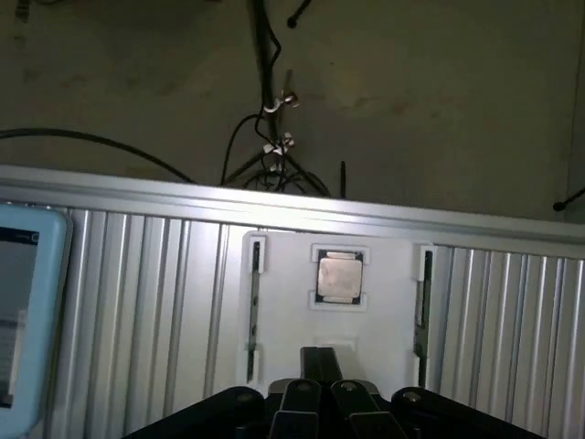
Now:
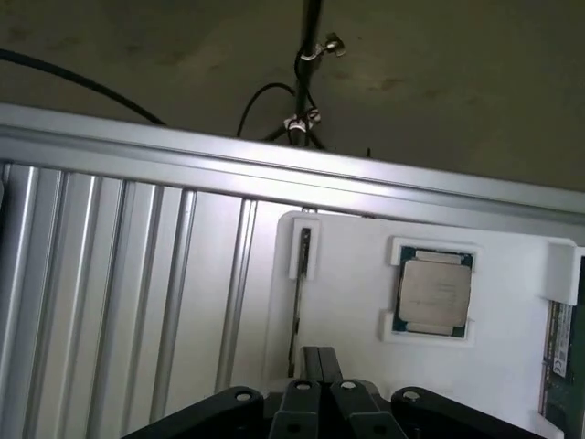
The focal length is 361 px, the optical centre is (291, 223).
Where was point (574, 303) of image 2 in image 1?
[422, 279]
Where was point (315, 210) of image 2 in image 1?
[266, 229]
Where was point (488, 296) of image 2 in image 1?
[377, 278]
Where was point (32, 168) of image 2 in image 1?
[87, 211]
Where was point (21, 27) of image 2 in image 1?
[34, 69]
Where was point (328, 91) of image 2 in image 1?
[307, 111]
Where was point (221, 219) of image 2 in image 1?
[207, 237]
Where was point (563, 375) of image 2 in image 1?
[420, 324]
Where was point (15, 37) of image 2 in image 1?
[29, 78]
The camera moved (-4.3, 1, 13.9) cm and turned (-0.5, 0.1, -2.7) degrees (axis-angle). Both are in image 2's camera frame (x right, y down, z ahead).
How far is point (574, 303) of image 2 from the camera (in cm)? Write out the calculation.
Same point in image 1: (422, 279)
Lens distortion: small
Corrected for the turn = (422, 279) rotated by (0.5, -0.1, 2.7) degrees = (418, 282)
Shift in x = 418 − 574 = -156 px
Pixels from centre = 418 − 291 = 127 px
Depth = (focal length × move right − pixels from centre × move ahead) / shift = (361 × (-4.3) − 127 × 13.9) / (-156) = (-1552.3 − 1765.3) / (-156) = -3317.6 / (-156) = 21.3 cm
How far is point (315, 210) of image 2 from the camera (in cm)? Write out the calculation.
Same point in image 1: (266, 229)
Lens distortion: small
Corrected for the turn = (266, 229) rotated by (0.5, -0.1, 2.7) degrees = (265, 225)
Shift in x = 265 − 315 = -50 px
Pixels from centre = 265 − 291 = -26 px
Depth = (focal length × move right − pixels from centre × move ahead) / shift = (361 × (-4.3) − (-26) × 13.9) / (-50) = (-1552.3 − (-361.4)) / (-50) = -1190.9 / (-50) = 23.8 cm
